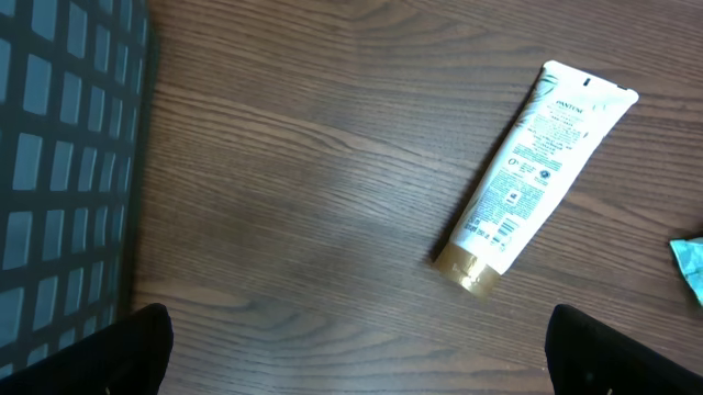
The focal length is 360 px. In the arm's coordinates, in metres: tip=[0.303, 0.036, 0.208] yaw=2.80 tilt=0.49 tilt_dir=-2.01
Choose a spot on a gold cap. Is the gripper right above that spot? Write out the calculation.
Gold cap: at (459, 264)
Where the gripper would land: (339, 245)
Gap right in the image ≈ 0.093 m
Gap up in the image ≈ -0.010 m
Image right, in the arm's axes = (cos(yaw), sin(yaw)) = (cos(2.80), sin(2.80)) = (-0.942, 0.335)
Image up, in the arm's axes = (-sin(yaw), cos(yaw)) = (-0.335, -0.942)
Move = gap right * image right + gap up * image up = 0.093 * (-0.942, 0.335) + (-0.010) * (-0.335, -0.942) = (-0.084, 0.041) m
Goal = tip + move = (0.303, 0.036) + (-0.084, 0.041) = (0.219, 0.077) m
Length of the move = sqrt((-0.084)^2 + 0.041^2) = 0.093 m
Lined up (within 0.02 m)? 0.093 >= 0.02, so no
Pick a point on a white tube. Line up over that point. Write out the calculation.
White tube: at (577, 104)
Where the gripper would land: (339, 245)
Gap right in the image ≈ 0.192 m
Gap up in the image ≈ 0.118 m
Image right, in the arm's axes = (cos(yaw), sin(yaw)) = (cos(2.80), sin(2.80)) = (-0.942, 0.335)
Image up, in the arm's axes = (-sin(yaw), cos(yaw)) = (-0.335, -0.942)
Move = gap right * image right + gap up * image up = 0.192 * (-0.942, 0.335) + 0.118 * (-0.335, -0.942) = (-0.220, -0.047) m
Goal = tip + move = (0.303, 0.036) + (-0.220, -0.047) = (0.083, -0.011) m
Length of the move = sqrt((-0.220)^2 + (-0.047)^2) = 0.225 m
Lined up before the move (within 0.02 m)? 0.225 >= 0.02, so no
